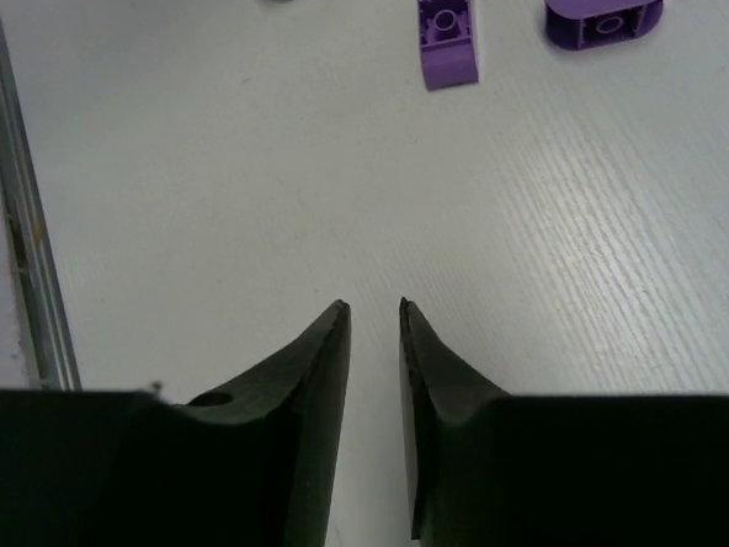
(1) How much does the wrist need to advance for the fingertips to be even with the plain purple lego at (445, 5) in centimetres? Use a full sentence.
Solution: To be level with the plain purple lego at (445, 5), the gripper must still advance 21.7cm.
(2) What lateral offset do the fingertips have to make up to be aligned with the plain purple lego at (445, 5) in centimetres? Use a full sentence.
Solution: Lining my fingers up with the plain purple lego at (445, 5) takes a sideways move of 3.5cm to the right.
